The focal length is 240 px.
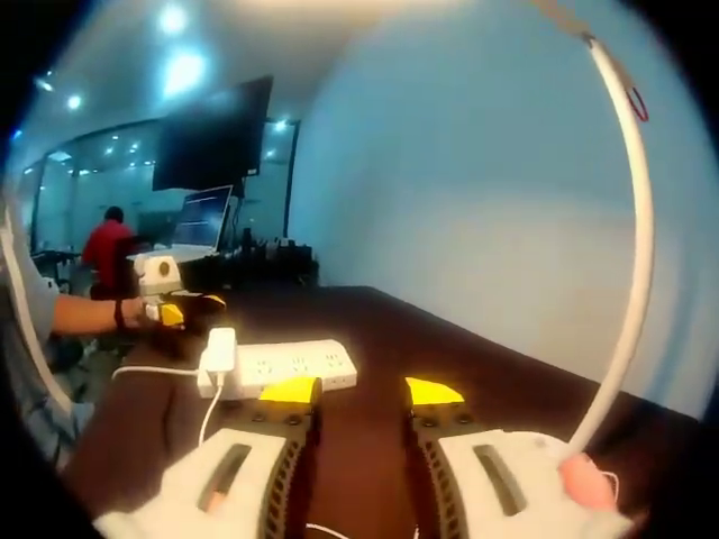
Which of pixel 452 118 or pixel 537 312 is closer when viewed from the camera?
pixel 537 312

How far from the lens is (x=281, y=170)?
8.017 feet

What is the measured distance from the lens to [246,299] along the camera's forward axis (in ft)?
2.028

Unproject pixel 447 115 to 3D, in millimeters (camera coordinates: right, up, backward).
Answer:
(245, 450, -539)

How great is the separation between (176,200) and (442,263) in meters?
2.742

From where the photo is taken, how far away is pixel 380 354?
38.6 centimetres

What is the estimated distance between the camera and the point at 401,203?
75.6cm

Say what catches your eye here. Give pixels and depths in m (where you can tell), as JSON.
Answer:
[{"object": "dark brown table", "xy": [449, 359], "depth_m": 0.372}, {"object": "lamp stem", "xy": [644, 258]}, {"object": "dark monitor", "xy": [214, 140], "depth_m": 0.624}, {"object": "strip", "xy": [282, 367], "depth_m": 0.263}]

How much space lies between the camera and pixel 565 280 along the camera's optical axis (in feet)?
1.032

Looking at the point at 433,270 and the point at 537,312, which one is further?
the point at 433,270

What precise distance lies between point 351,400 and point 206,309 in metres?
0.269

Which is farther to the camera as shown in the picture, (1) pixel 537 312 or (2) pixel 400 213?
(2) pixel 400 213

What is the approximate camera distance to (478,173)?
0.483m

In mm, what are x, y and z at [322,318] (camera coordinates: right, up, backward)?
(-90, -107, -539)

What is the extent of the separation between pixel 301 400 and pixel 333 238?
1.247 metres

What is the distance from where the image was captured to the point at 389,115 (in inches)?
31.01

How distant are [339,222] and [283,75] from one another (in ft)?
5.770

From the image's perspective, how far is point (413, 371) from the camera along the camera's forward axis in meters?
0.335
